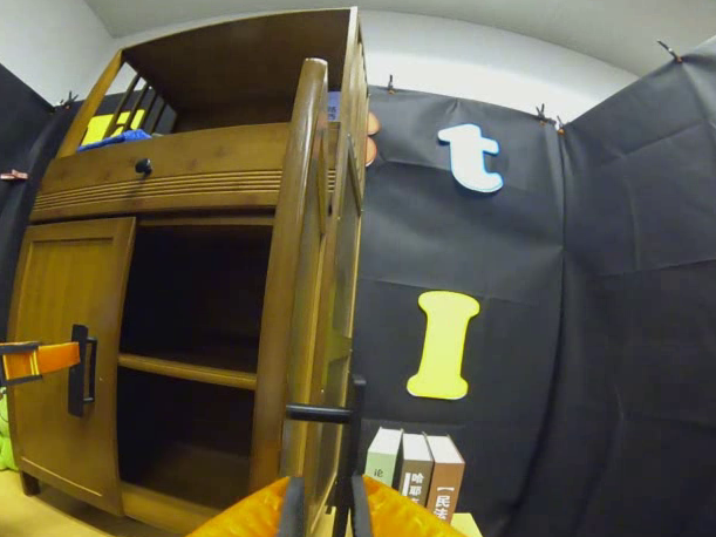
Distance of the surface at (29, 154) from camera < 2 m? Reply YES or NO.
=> YES
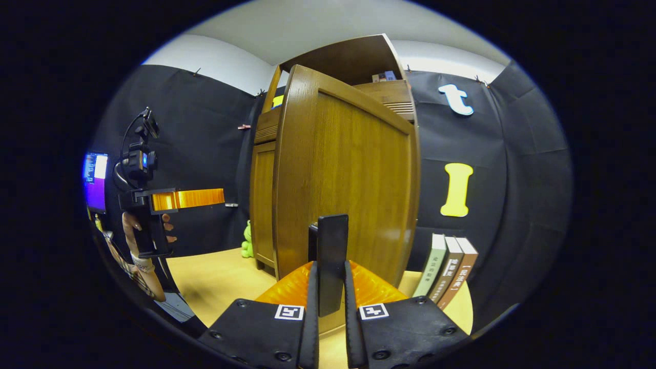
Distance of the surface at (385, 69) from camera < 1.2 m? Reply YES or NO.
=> YES
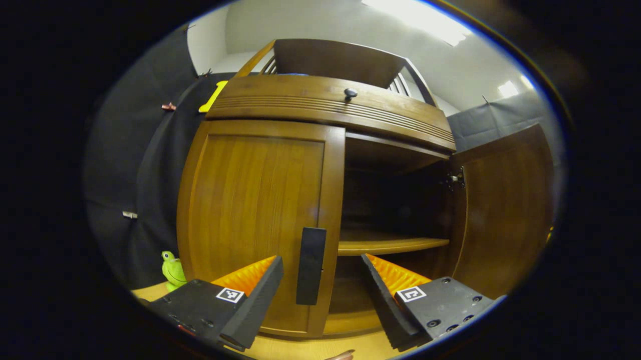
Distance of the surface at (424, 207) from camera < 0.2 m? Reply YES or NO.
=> NO
